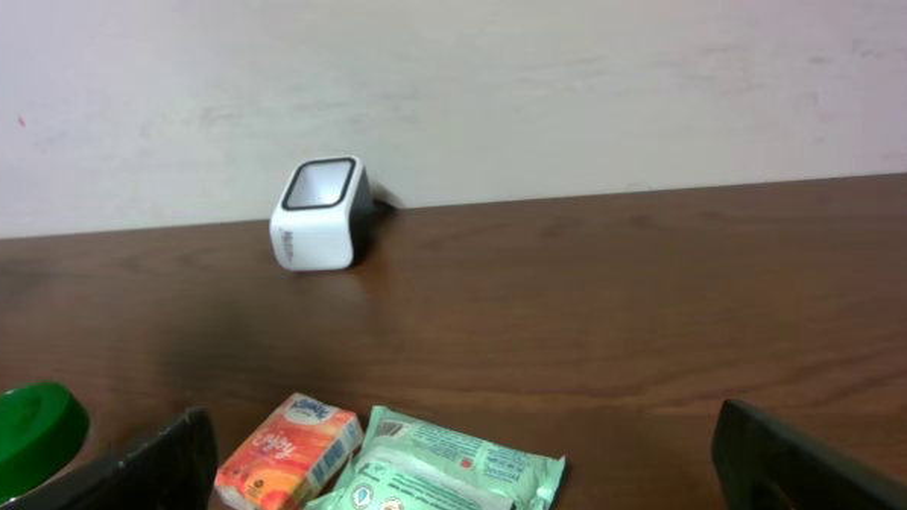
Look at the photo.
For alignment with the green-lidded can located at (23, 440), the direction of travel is left.
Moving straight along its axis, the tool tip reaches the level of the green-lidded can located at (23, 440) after 11.1 centimeters.
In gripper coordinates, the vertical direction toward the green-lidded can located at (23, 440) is down.
